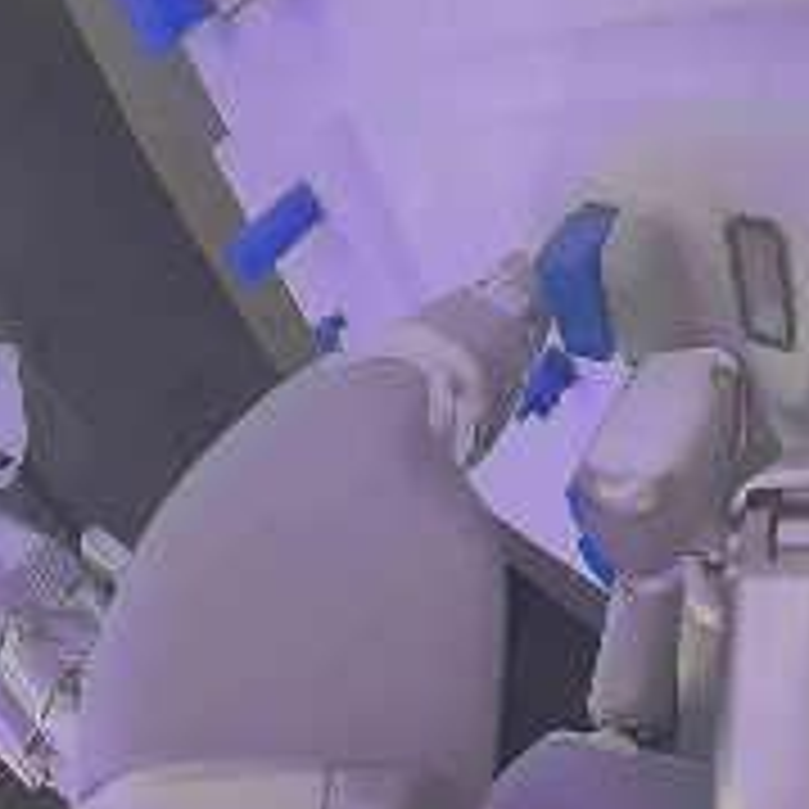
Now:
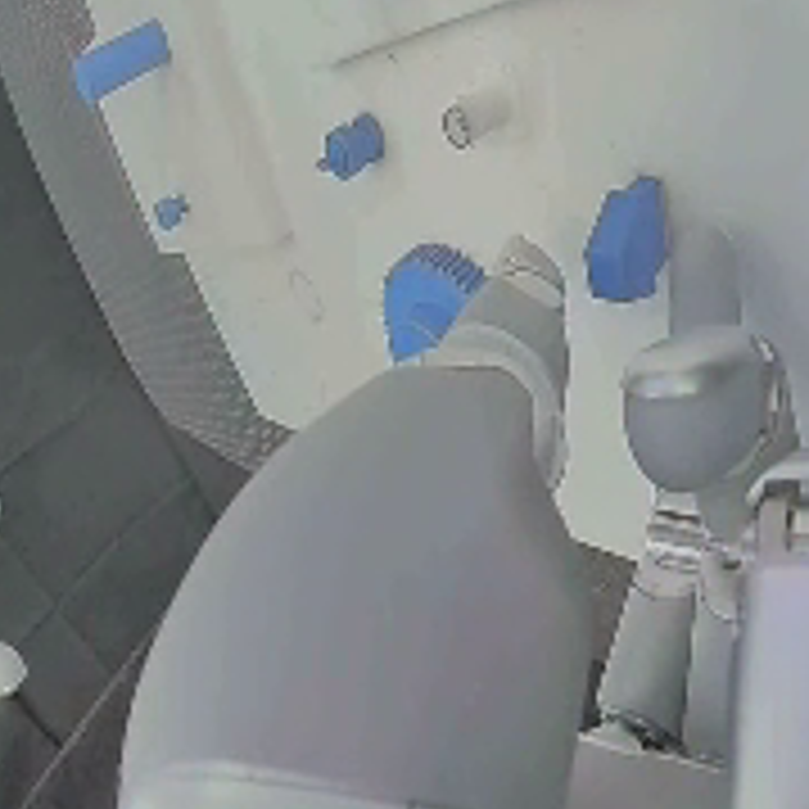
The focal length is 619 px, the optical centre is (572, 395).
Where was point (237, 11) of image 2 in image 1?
[405, 207]
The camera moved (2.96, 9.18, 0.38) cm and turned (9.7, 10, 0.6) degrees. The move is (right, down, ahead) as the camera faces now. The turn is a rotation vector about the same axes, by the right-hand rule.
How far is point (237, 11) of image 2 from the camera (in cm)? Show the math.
Match in image 1: (405, 207)
Lens distortion: too large to triangulate
Depth by eye ≈ 18.2 cm
